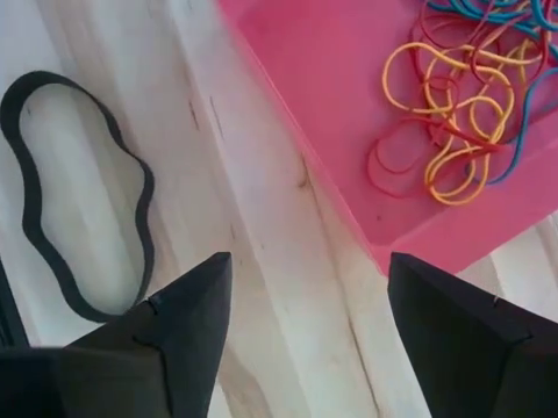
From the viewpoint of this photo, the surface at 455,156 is 221 mm away.
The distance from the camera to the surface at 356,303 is 224 mm.
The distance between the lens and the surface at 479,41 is 219 mm.
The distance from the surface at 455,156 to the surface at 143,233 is 187 mm.
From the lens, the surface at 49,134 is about 221 mm away.
